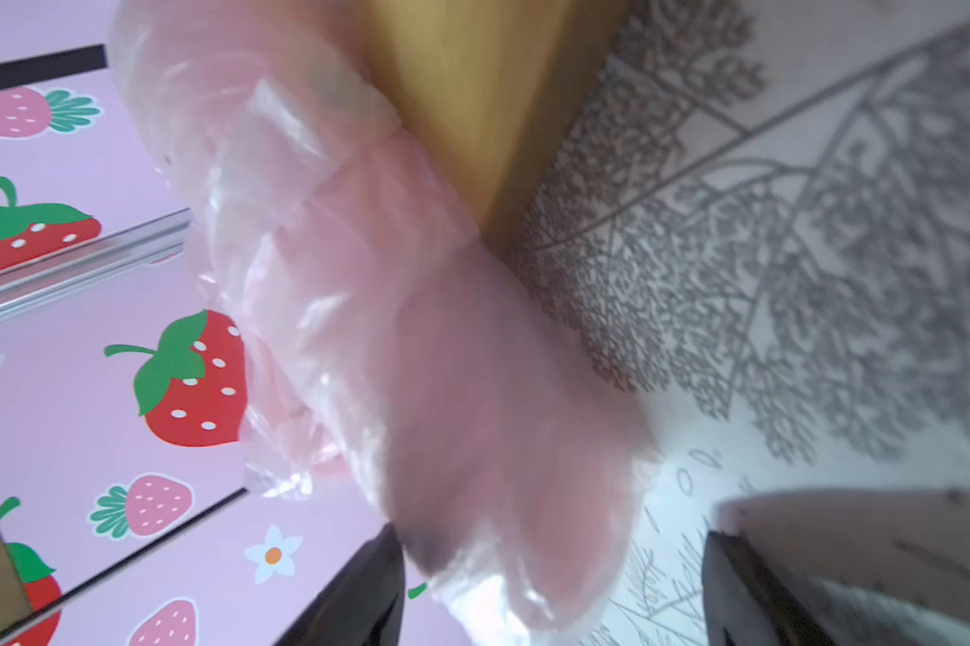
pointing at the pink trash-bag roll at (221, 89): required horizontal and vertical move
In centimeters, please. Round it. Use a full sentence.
The gripper is lined up with the pink trash-bag roll at (221, 89) once it moves 6 cm left and 8 cm up.
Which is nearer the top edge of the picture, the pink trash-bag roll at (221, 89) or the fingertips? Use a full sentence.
The pink trash-bag roll at (221, 89) is nearer the top of the picture than the fingertips.
